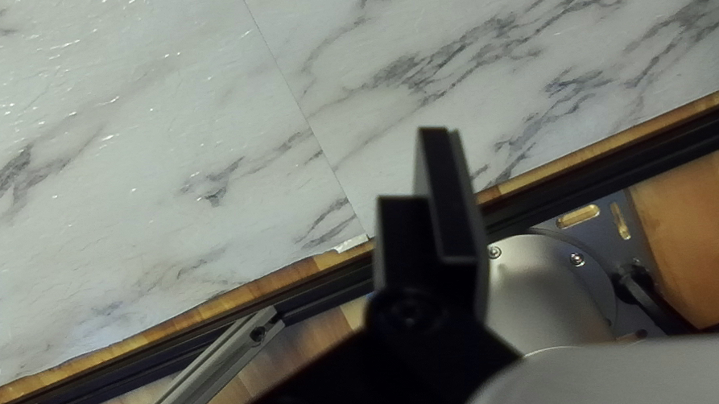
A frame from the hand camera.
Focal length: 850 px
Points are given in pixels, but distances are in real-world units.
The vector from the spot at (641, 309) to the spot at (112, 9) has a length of 39.8cm.
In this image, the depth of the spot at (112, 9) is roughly 50.2cm.
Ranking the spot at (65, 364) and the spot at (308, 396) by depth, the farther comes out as the spot at (65, 364).
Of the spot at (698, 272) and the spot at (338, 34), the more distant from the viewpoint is the spot at (698, 272).
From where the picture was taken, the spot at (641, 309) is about 58.6cm away.
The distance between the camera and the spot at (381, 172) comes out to 55.1cm.
